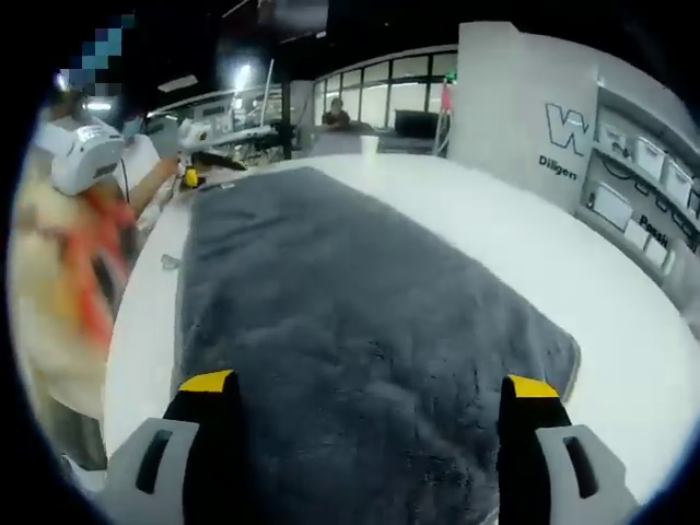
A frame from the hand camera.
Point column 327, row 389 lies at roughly 5.2 inches from the camera.
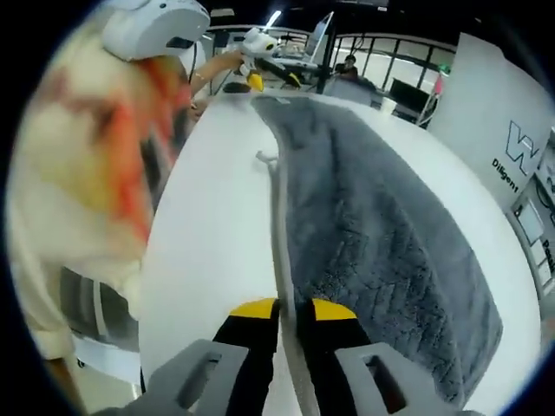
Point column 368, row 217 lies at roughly 7.3 inches from the camera.
